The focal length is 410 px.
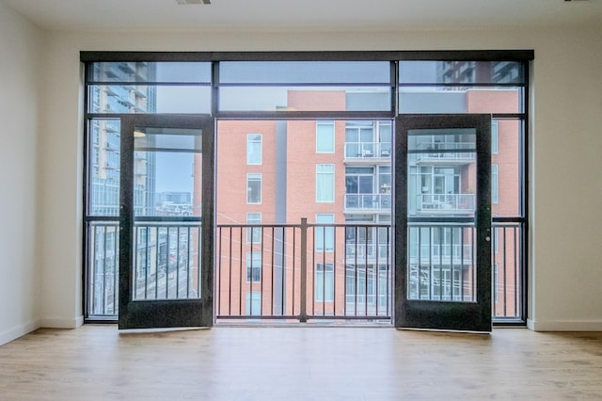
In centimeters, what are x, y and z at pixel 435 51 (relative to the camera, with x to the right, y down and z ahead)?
(127, -140, 383)

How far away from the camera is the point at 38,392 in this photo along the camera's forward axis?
2482mm

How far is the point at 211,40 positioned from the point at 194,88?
0.47m

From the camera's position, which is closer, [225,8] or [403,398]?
[403,398]

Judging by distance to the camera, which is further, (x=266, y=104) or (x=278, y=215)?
(x=278, y=215)

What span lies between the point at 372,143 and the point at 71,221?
3601 millimetres

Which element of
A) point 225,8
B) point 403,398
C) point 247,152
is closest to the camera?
point 403,398

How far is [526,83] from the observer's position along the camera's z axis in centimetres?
389

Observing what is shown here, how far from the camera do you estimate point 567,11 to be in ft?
11.3

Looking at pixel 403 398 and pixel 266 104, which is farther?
pixel 266 104

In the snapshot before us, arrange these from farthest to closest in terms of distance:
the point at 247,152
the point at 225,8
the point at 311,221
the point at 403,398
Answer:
1. the point at 247,152
2. the point at 311,221
3. the point at 225,8
4. the point at 403,398

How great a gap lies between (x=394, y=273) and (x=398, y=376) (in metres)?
1.26

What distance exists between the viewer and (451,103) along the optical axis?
154 inches

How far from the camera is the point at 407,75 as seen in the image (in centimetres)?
389

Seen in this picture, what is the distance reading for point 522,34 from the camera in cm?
381

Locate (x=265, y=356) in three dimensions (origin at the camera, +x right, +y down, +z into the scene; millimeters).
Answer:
(-269, 1186, 3102)

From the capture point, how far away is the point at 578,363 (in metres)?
2.97

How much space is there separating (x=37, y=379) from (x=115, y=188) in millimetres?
1887

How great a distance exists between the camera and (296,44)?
3.85 metres

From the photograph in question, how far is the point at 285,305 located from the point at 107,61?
3.33 m

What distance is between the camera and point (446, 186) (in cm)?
380

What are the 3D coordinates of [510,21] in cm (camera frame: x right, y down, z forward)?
(188, -161, 366)

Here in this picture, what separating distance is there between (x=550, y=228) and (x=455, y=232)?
34.0 inches
